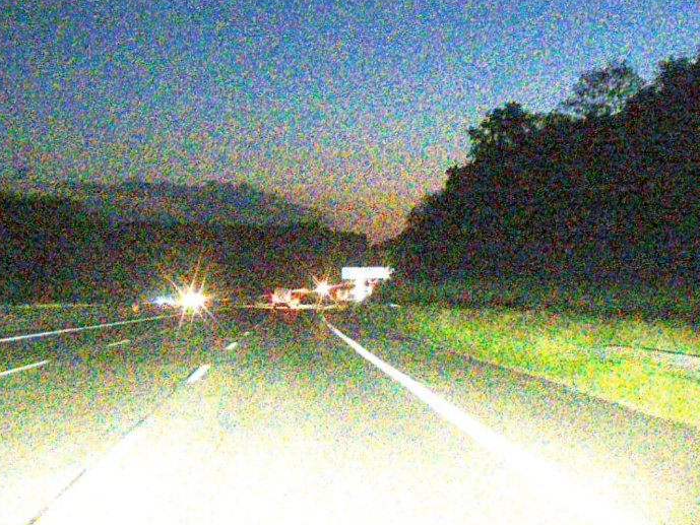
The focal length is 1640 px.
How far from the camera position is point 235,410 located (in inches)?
865

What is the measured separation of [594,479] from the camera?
14.1 m

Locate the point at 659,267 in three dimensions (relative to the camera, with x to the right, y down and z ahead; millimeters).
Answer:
(8385, 123, 44597)

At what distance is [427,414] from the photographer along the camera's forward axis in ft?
71.3

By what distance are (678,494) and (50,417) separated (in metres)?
9.15

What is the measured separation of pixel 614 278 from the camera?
4772cm

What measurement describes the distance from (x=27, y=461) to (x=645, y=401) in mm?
11566

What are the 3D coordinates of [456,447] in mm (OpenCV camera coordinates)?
(1112, 1828, 17044)

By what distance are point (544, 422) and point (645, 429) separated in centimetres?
148

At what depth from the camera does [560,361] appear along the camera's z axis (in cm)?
3198

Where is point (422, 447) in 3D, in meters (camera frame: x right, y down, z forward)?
(0.74, 1.83, 17.03)

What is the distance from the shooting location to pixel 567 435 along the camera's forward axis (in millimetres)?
18928

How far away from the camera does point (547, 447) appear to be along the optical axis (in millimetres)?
17259

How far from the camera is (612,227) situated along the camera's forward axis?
50070 millimetres

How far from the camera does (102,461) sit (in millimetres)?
14813
